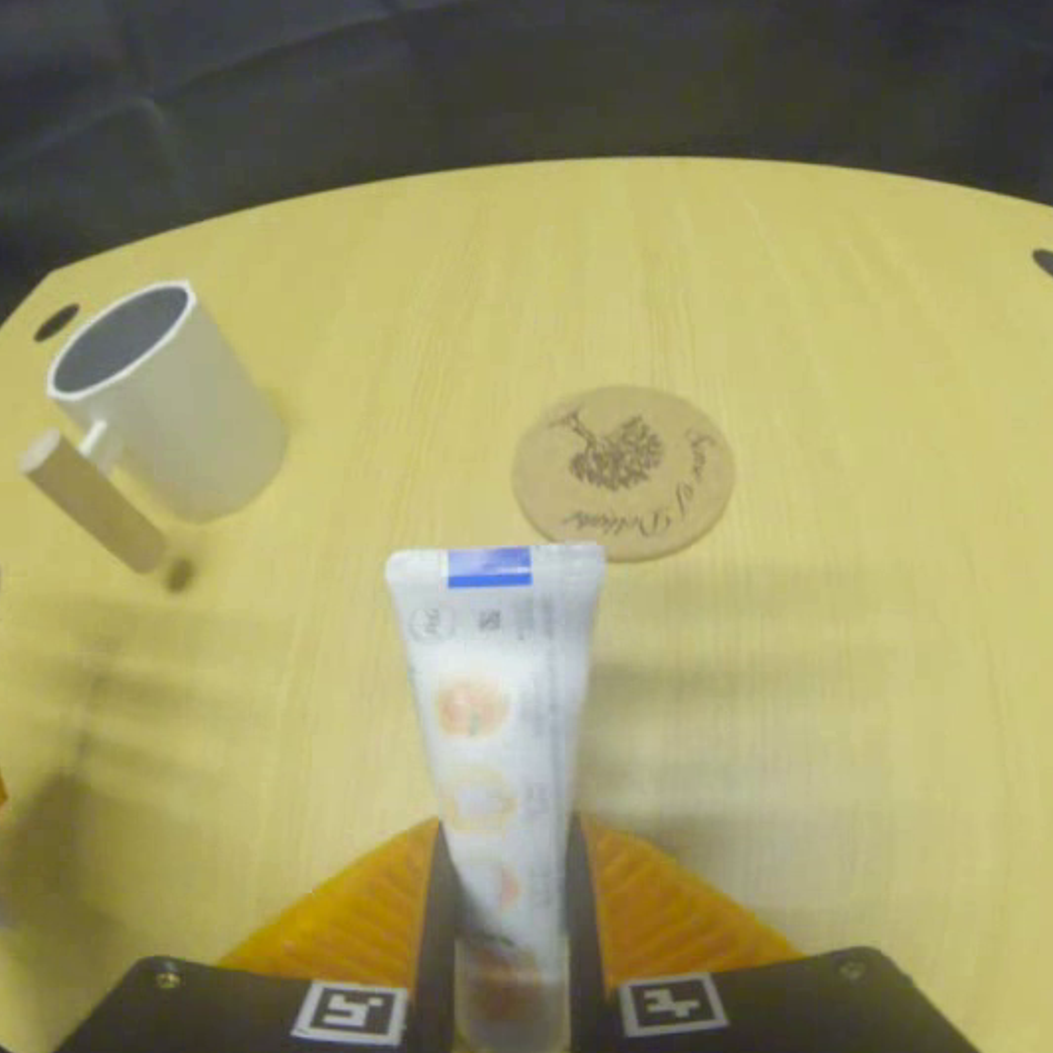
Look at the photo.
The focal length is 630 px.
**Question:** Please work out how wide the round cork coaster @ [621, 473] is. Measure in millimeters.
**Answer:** I'd put it at 87 millimeters.

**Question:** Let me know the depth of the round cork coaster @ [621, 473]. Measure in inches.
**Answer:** Estimated at 9.6 inches.

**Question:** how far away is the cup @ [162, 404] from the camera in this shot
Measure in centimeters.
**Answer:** Roughly 21.3 centimeters.

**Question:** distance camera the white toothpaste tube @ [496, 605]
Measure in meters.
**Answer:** About 0.110 meters.

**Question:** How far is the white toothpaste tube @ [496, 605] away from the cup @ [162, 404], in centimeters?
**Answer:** roughly 18.1 centimeters

